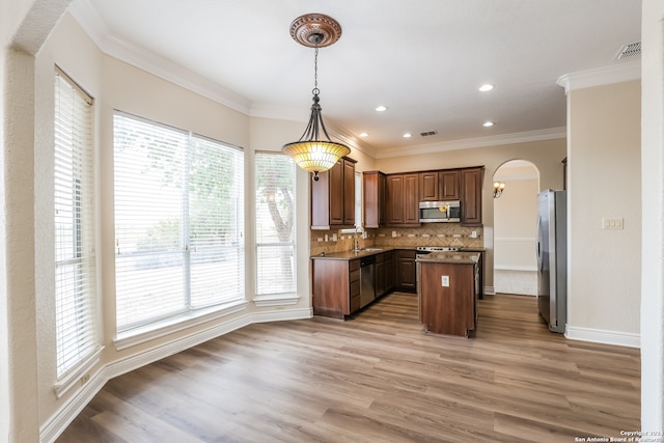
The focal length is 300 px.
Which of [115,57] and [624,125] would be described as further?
[624,125]

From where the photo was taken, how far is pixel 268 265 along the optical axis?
440cm

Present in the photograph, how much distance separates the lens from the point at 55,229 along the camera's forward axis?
6.98 feet

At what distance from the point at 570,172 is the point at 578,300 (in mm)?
1544

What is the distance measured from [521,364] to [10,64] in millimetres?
4229

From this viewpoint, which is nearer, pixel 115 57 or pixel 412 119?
pixel 115 57

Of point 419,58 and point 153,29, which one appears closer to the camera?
point 153,29

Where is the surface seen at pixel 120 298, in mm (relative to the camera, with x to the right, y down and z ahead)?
(-1999, 727, 2844)

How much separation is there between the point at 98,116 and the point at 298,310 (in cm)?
334

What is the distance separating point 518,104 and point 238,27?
3.90m

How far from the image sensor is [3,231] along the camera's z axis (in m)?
1.30

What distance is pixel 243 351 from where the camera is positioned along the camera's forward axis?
3.34 m

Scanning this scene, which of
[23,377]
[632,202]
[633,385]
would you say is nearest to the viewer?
[23,377]

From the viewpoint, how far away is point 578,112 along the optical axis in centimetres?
361

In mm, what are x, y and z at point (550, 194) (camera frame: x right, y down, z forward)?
(2848, -352, 3916)

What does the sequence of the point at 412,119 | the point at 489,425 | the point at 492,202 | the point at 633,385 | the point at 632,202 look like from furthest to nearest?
1. the point at 492,202
2. the point at 412,119
3. the point at 632,202
4. the point at 633,385
5. the point at 489,425

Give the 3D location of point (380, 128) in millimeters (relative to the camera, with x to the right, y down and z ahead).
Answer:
(868, -1680, 5402)

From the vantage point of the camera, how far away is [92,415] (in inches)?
87.1

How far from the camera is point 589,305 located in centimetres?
355

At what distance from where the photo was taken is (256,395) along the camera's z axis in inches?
96.8

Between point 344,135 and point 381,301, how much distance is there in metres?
3.16

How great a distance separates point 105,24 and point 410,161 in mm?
5613

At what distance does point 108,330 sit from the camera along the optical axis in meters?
2.72
